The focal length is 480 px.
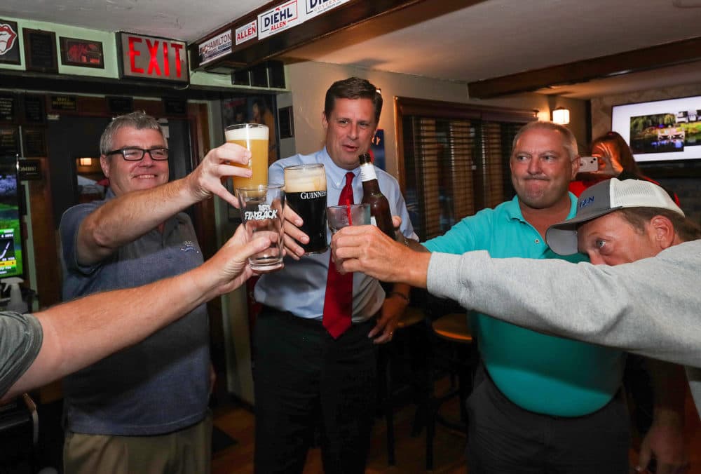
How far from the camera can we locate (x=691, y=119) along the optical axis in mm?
6590

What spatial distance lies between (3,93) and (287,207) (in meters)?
2.85

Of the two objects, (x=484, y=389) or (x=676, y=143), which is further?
(x=676, y=143)

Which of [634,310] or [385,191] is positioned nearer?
[634,310]

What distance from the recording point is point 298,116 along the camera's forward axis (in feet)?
12.4

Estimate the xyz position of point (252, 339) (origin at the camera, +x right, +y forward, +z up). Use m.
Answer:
(-0.86, 4.17, -0.90)

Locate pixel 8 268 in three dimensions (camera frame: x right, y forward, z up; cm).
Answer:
(-222, 310, -20)

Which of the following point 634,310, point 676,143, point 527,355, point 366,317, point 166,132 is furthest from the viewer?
point 676,143

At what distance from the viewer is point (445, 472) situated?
3.32 metres

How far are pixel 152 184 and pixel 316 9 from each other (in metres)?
1.21

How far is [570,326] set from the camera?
41.9 inches

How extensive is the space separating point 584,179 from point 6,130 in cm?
438

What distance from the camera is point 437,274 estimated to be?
1.14 meters

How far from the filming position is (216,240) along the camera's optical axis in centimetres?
422

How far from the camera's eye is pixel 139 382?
5.68 feet

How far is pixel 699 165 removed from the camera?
6.62 m

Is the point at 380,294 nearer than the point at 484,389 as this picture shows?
No

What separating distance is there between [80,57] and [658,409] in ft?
11.3

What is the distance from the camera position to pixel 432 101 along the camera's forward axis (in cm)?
495

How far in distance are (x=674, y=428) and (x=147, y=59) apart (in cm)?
335

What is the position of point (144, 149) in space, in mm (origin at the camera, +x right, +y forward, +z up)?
(-877, 2021, 371)

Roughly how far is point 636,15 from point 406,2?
2079mm

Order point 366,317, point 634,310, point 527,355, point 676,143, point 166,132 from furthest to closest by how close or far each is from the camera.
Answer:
point 676,143 → point 166,132 → point 366,317 → point 527,355 → point 634,310
